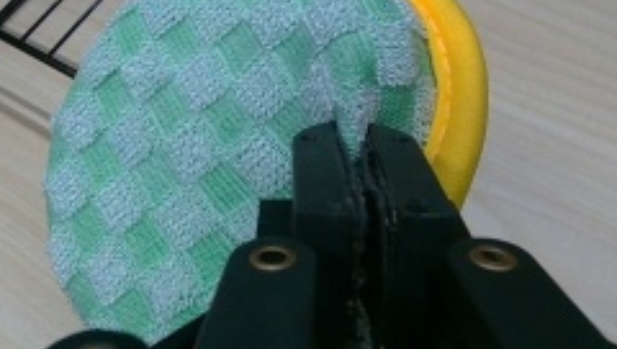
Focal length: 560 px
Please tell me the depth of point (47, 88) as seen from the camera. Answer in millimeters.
I'd say 276 mm.
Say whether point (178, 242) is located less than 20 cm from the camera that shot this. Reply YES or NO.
YES.
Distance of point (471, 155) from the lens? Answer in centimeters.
Roughly 12 cm.
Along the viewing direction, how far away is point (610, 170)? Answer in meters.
Roughly 0.24 m from the viewpoint.
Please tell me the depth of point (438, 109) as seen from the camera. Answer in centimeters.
Depth: 12 cm.
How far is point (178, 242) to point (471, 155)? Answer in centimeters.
6 cm or so.
